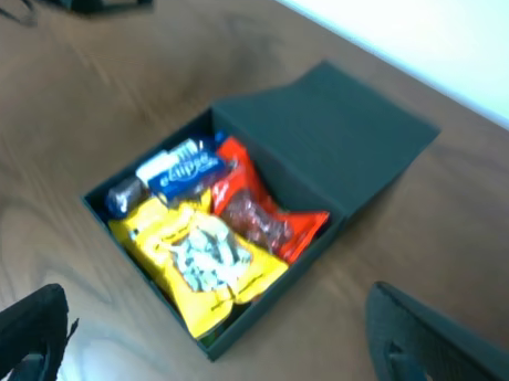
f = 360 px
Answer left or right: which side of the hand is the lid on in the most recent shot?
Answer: right
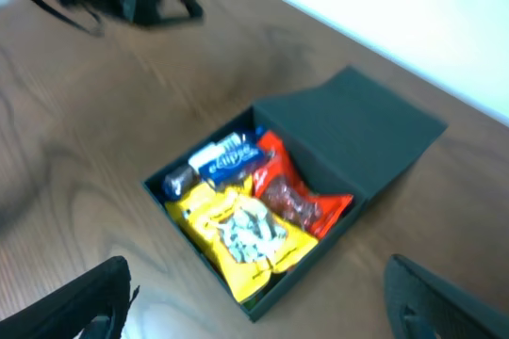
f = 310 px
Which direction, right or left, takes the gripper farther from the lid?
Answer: left
